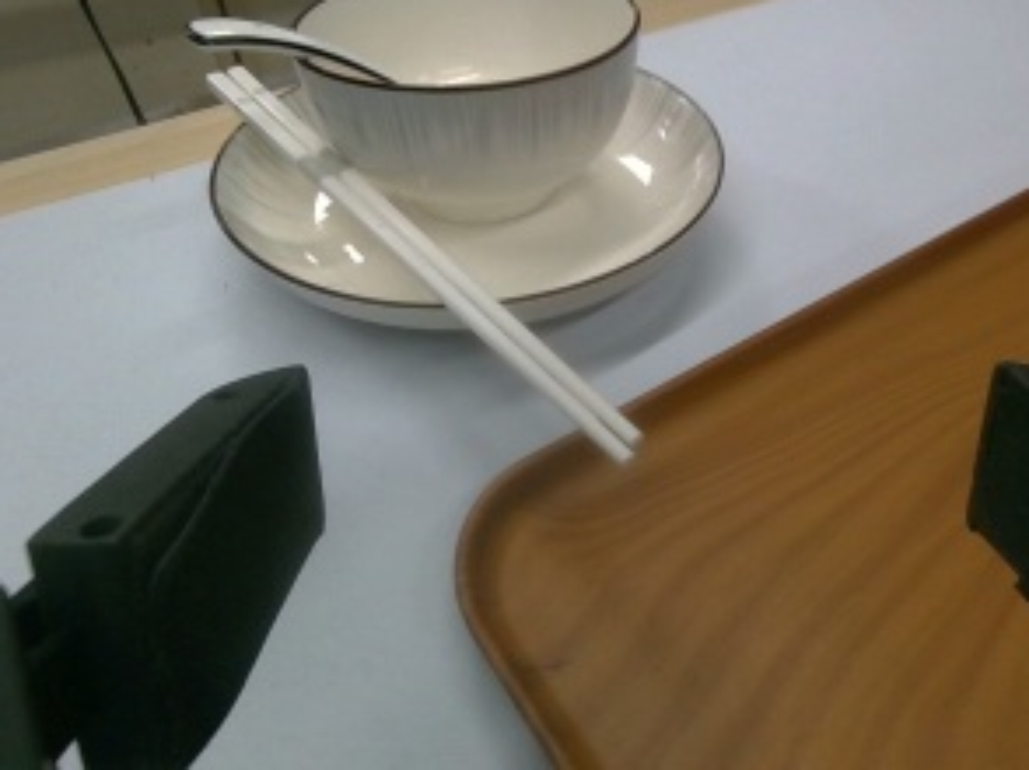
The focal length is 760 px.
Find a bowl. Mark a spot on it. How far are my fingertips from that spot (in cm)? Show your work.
Where the fingertips would meet: at (632, 400), depth ~ 11.4 cm
Bowl: at (502, 43), depth ~ 30.1 cm
Ahead = object depth - fingertip depth = 30.1 - 11.4 = 18.7 cm
Right of the fingertips ~ -3.6 cm
Down from the fingertips ~ -12.9 cm
Straight-line distance = sqrt(ahead**2 + right**2 + down**2) = sqrt(18.7**2 + (-3.6)**2 + (-12.9)**2) = 23.0 cm
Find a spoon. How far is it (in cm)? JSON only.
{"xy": [218, 33], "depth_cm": 21.2}
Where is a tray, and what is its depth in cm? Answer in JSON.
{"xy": [743, 607], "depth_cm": 17.4}
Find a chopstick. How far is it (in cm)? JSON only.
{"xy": [239, 89], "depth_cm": 29.4}
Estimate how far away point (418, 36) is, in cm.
29.4
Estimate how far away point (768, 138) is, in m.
0.341
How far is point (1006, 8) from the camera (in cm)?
45.5
